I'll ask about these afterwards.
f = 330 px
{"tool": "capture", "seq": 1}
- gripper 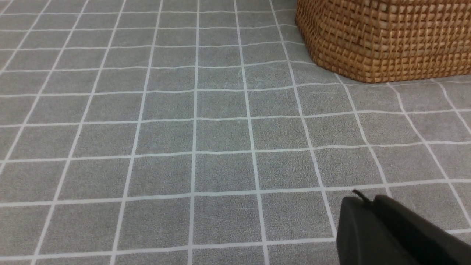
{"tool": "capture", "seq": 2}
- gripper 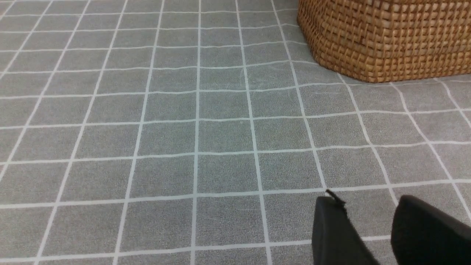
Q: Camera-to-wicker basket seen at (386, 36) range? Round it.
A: 29 cm or so.
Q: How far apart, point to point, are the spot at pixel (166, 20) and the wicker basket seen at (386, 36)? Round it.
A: roughly 25 cm
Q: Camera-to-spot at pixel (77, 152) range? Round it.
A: About 26 cm.
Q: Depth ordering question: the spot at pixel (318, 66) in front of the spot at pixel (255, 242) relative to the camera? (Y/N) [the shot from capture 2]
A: N
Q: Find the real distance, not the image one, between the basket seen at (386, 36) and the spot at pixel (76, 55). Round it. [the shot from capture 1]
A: ~31 cm
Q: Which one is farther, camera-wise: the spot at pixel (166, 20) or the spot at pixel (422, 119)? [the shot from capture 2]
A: The spot at pixel (166, 20) is deeper.
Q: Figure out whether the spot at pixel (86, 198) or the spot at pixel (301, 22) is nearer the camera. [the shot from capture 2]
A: It looks like the spot at pixel (86, 198) is nearer.
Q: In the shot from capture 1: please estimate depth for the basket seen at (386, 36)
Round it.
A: The camera is 30 cm from the basket seen at (386, 36).
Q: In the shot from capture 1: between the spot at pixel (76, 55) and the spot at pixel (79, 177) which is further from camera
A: Looks like the spot at pixel (76, 55).
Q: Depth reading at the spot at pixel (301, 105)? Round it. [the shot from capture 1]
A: 31 cm.
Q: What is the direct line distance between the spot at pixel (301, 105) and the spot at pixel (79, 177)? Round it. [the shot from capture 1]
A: Just about 19 cm.
